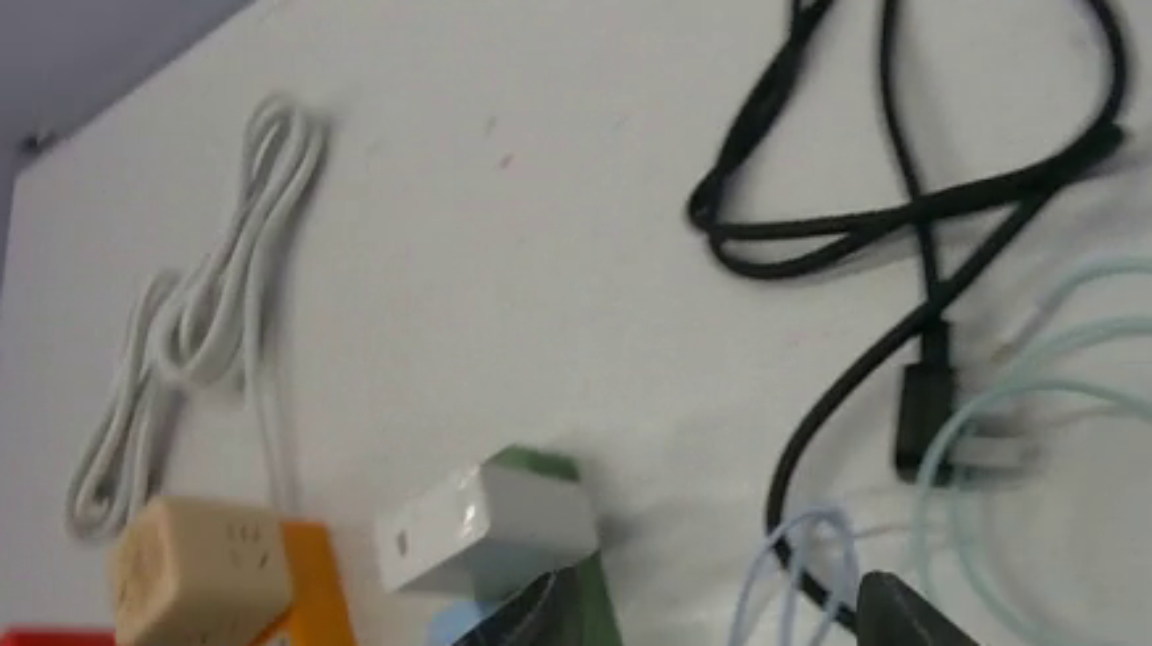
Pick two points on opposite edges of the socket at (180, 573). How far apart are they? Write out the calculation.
Real size ≈ 7.6 cm
Endpoints: (109, 578), (288, 568)
Size in the image = √((288 − 109)² + (578 − 568)²) = 179 px
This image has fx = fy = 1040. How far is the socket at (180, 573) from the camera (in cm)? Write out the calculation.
Distance from the camera = focal length × real size ÷ size in the image = 1040 × 7.6 ÷ 179 = 44.2 cm
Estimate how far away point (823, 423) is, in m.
0.354
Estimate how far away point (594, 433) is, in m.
0.432
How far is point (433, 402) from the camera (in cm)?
49.4
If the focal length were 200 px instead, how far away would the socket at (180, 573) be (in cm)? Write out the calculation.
Distance from the camera = focal length × real size ÷ size in the image = 200 × 7.6 ÷ 179 = 8.5 cm
